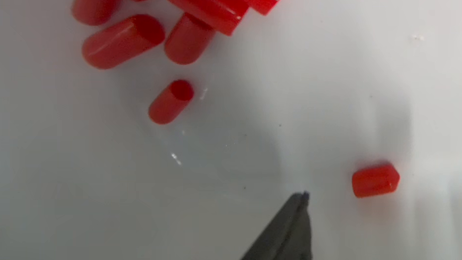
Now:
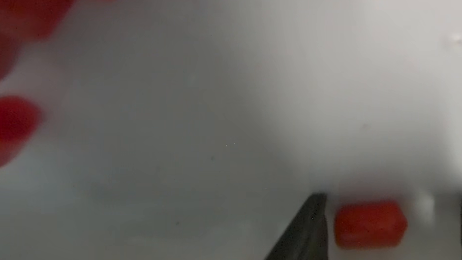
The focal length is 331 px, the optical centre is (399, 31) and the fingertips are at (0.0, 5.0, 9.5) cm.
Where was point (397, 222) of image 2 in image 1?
[393, 175]
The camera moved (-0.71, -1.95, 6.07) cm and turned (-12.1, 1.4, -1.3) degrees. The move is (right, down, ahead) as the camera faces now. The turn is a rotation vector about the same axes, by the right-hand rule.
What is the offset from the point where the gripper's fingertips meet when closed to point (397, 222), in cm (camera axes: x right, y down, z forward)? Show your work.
Match in image 1: (393, 175)
Lens distortion: small
Corrected for the turn = (393, 175) rotated by (12.1, -1.4, 1.3) degrees = (383, 98)
Parallax in y = 98 - 222 = -124 px
Pixels from centre = 98 - 31 = 67 px
Depth = (focal length · move down - pixels from centre · move ahead) / parallax = (331 · (-1.95) - 67 · 6.07) / (-124) = (-645.45 - 406.69) / (-124) = -1052.14 / (-124) = 8.5 cm
Right of the camera ≈ 0.0 cm
Down from the camera ≈ 4.6 cm
From the fingertips = (right, down, depth) - fingertips = (0.0, 4.6, 8.5) - (0.0, 5.0, 9.5) = (0.0, -0.4, -1.0) cm
Between the fingers? yes
